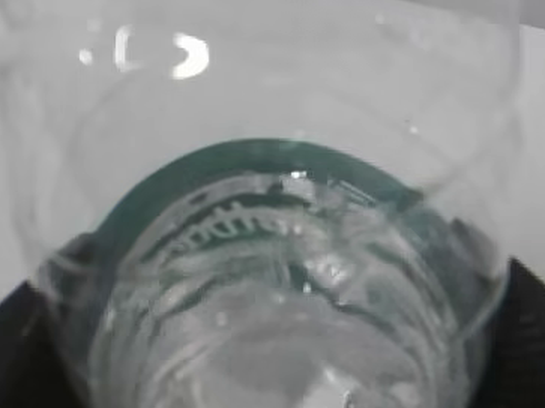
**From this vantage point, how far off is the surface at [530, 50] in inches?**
11.4

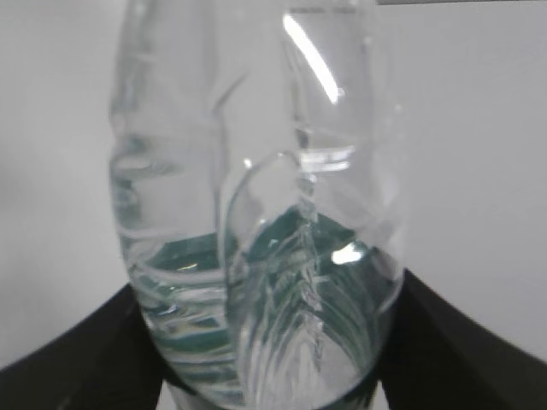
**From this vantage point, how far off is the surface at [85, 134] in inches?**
10.6

